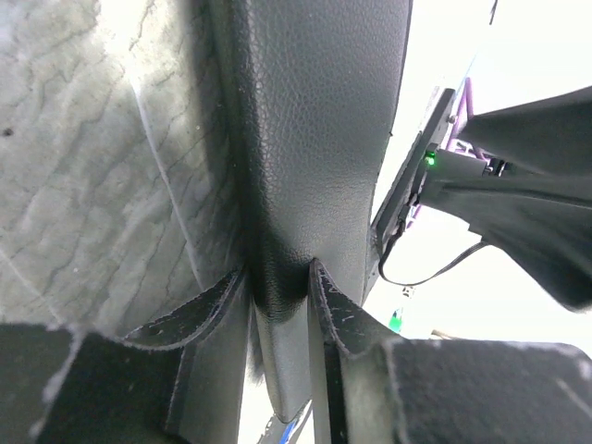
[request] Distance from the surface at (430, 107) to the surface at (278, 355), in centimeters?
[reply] Around 30.7 cm.
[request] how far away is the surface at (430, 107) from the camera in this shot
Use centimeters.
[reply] I'd estimate 36.7 cm.
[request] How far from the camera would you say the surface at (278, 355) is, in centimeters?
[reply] Depth: 16.4 cm.
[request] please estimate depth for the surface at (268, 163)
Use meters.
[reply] Around 0.108 m.
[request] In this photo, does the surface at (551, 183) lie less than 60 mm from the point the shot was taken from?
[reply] No
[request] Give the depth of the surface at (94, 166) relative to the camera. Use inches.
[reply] 3.1 in from the camera.
